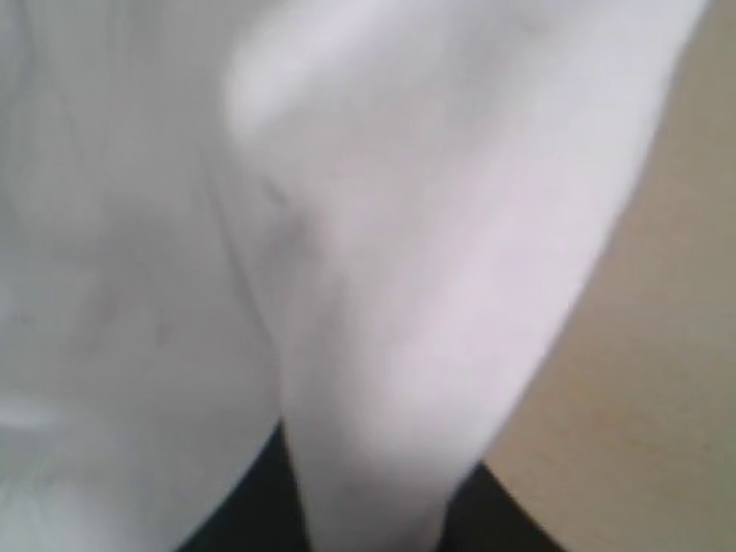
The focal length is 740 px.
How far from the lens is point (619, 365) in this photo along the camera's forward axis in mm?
142

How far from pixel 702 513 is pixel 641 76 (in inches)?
3.18

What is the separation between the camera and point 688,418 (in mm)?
135

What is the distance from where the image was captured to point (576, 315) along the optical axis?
0.146 m

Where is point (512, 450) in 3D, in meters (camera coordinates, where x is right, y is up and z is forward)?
(0.030, -0.036, 0.156)

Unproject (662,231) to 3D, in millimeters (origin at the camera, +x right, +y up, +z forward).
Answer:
(53, 8, 134)

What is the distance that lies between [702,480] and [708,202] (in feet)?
0.162

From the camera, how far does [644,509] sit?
14.1 cm

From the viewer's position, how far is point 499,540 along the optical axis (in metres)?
0.079

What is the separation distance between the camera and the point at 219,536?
0.077 m

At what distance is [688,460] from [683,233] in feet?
0.135

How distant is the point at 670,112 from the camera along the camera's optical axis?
0.133 m

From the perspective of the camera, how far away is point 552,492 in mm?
152

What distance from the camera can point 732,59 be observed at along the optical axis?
4.91 inches

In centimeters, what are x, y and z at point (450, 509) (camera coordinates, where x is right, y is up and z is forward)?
(0.9, -2.6, 8.5)
